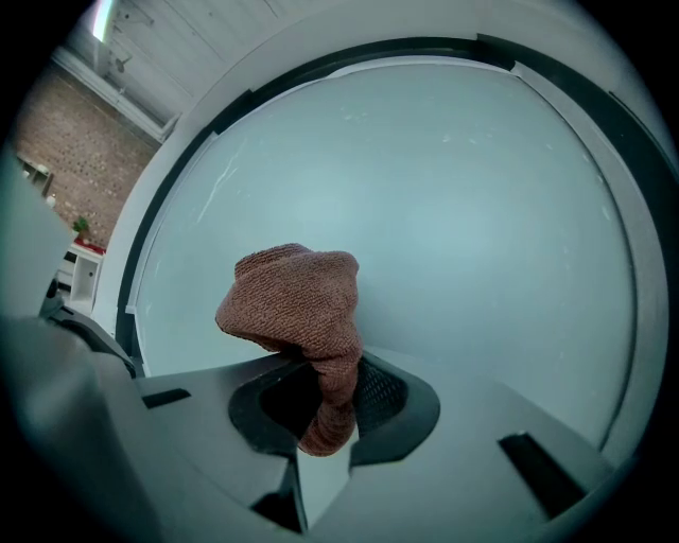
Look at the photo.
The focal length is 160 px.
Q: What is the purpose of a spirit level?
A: A spirit level is used to check whether a surface is horizontal or vertical.
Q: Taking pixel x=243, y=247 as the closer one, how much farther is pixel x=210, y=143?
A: Something like 56.5 cm.
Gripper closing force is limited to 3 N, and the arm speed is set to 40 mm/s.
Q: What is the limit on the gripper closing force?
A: 3 N
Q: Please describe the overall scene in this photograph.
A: A wide-angle view shows a gripper holding a bunched brown cloth over a smooth, pale surface with a dark and light rim. In the background at the upper left, there are a brick wall, a pale ceiling and a bright light. A white shelving unit and a bit of greenery are also visible at the left.
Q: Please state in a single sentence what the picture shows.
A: The picture shows a brown, textured cloth held by a gripper above a pale, smooth surface.
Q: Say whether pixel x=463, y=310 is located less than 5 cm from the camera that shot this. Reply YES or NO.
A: NO
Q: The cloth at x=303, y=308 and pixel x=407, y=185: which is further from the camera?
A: Pixel x=407, y=185 is the more distant one.
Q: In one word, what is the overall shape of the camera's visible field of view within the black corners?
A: Round
